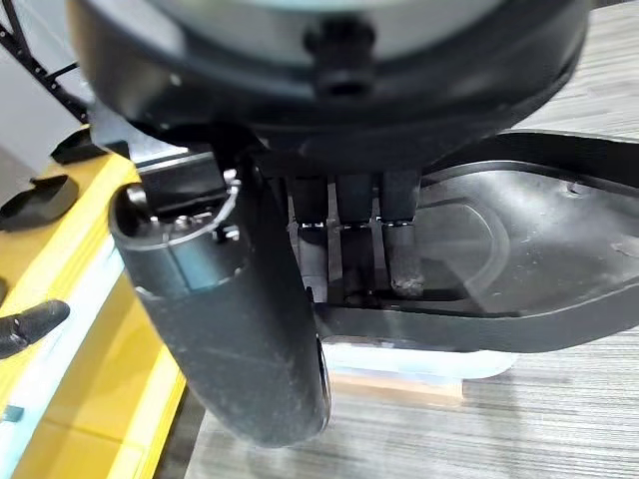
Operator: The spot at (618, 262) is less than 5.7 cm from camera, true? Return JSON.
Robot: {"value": false}
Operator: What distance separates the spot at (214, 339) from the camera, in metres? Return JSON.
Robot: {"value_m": 0.059}
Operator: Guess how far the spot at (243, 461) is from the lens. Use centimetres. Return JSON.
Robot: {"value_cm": 78.8}
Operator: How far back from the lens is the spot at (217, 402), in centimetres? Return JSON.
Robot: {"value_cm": 7.1}
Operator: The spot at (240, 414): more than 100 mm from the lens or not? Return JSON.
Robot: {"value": false}
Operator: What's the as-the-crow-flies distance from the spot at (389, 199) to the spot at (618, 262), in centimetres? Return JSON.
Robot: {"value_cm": 10.5}
